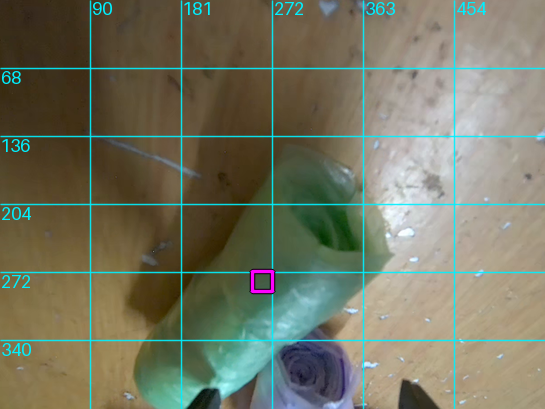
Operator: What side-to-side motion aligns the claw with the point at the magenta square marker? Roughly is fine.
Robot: About 1 cm left.
